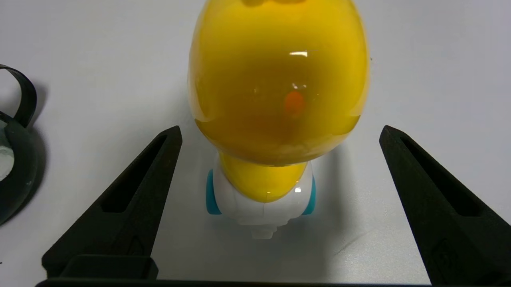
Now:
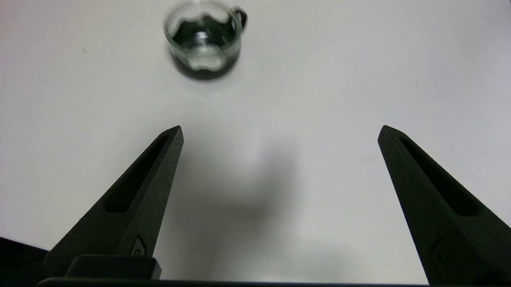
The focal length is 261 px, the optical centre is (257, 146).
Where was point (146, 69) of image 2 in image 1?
out of view
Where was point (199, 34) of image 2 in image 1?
out of view
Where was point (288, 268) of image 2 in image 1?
out of view
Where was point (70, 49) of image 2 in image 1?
out of view
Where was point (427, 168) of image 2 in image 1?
on the gripper
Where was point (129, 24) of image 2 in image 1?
out of view
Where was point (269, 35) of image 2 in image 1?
[110, 79]
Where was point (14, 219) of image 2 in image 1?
out of view
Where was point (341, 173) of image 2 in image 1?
out of view
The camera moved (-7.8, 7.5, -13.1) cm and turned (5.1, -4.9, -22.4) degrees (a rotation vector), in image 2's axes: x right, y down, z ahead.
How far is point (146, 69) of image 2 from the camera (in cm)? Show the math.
In image 1: out of view, so can't triangulate
Estimated depth ≈ 27.1 cm
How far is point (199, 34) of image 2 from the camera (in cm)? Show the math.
In image 1: out of view, so can't triangulate
Estimated depth ≈ 27.5 cm
